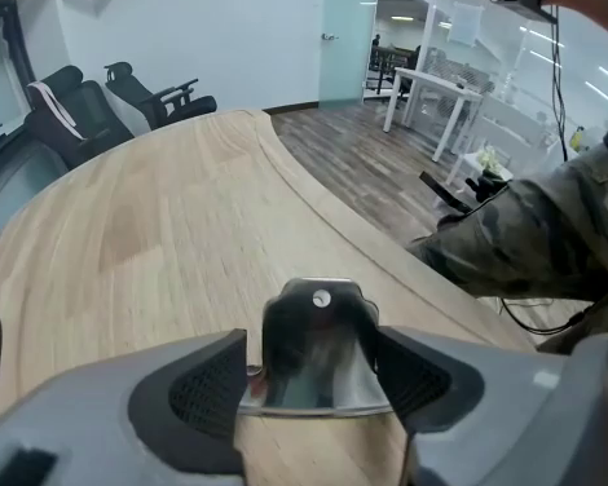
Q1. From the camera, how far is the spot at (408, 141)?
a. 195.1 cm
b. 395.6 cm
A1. a

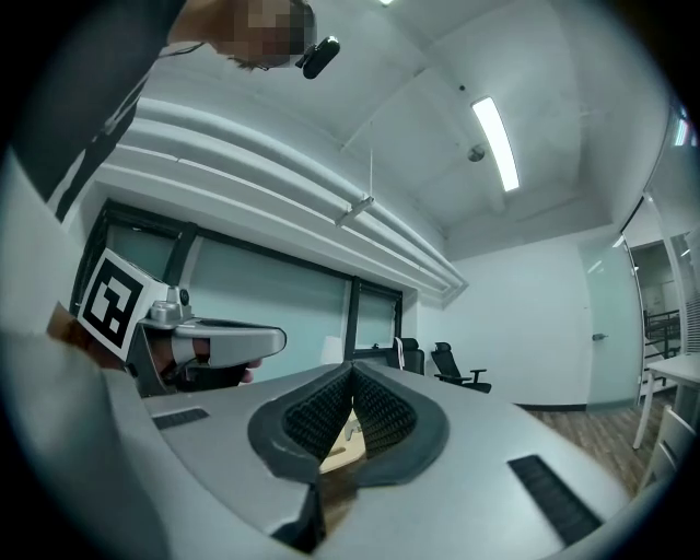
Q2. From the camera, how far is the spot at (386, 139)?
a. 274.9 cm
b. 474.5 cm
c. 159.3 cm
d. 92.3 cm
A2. c

